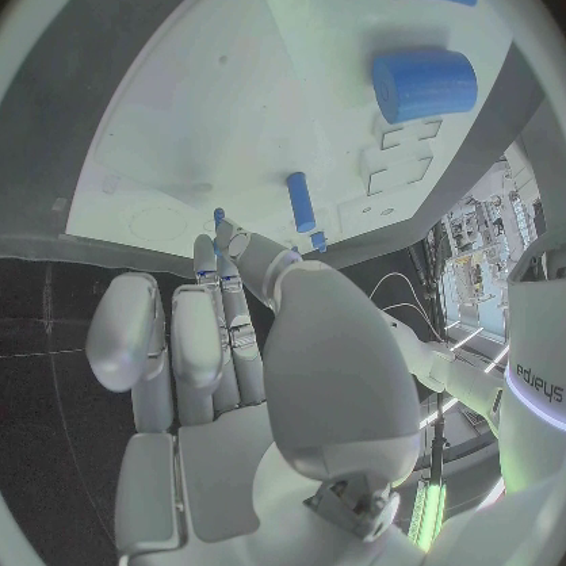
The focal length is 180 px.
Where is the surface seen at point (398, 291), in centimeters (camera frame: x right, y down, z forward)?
(51.6, 2.6, 71.9)

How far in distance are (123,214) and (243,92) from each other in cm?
14.0

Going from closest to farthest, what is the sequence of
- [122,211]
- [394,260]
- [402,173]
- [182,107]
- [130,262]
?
[182,107]
[122,211]
[402,173]
[130,262]
[394,260]

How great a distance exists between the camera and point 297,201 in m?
0.140

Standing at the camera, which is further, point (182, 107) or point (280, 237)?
point (280, 237)

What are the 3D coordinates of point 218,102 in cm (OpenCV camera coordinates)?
(-3.4, -8.0, 7.8)

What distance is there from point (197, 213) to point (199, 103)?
0.107 meters

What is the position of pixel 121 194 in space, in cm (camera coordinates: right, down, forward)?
(-13.0, -6.1, 10.6)

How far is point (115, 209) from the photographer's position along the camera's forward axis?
0.378ft

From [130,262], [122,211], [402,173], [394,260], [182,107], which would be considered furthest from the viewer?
[394,260]

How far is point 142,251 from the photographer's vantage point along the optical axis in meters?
0.208

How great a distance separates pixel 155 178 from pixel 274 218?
0.469ft

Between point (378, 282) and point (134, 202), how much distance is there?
2.705ft

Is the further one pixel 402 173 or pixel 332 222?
pixel 332 222

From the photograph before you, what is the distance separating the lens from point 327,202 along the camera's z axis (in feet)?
0.719

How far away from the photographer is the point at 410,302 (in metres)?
0.705

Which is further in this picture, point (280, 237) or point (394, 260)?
point (394, 260)

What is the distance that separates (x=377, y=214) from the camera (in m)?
0.285

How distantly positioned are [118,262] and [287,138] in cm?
25.7

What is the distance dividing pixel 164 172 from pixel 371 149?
171 mm

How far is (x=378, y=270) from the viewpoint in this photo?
29.21 inches

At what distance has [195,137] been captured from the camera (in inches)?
3.63

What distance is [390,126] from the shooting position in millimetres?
107
